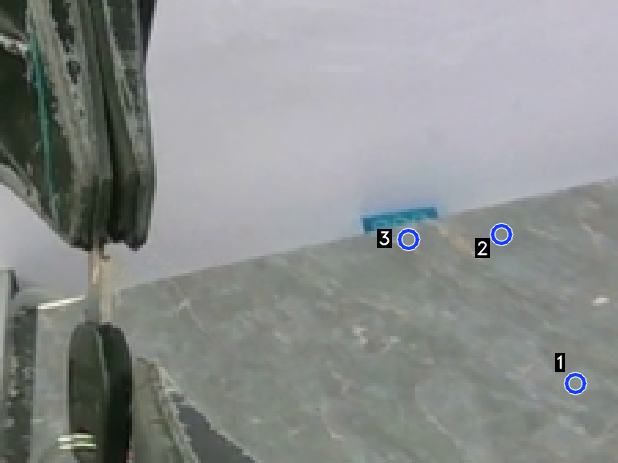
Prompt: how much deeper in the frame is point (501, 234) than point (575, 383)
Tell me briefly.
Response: That's about 0.155 metres.

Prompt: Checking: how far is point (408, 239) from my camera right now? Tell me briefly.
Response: That's 0.788 metres.

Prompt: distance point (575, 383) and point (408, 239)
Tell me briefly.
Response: Approximately 0.201 metres.

